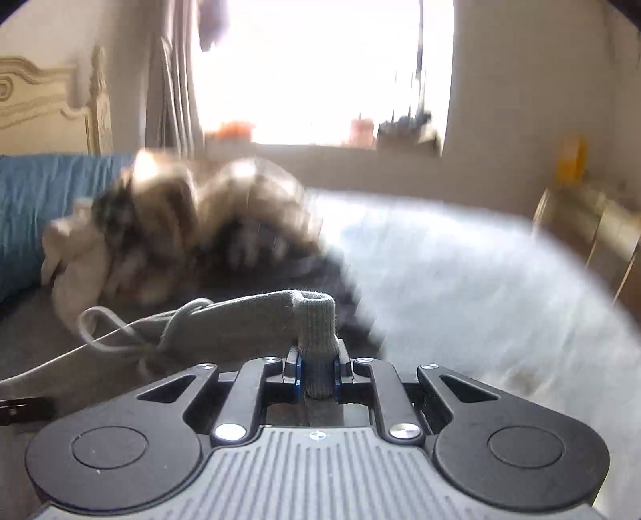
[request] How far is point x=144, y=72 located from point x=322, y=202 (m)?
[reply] roughly 1.431 m
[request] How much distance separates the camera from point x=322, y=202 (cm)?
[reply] roughly 93.5 cm
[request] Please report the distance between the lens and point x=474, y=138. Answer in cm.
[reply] roughly 133.3 cm
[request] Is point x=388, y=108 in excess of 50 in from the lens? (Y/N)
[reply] Y
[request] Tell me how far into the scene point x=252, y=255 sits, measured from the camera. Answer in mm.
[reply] roughly 432 mm
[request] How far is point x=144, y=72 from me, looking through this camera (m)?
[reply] roughly 1.219 m
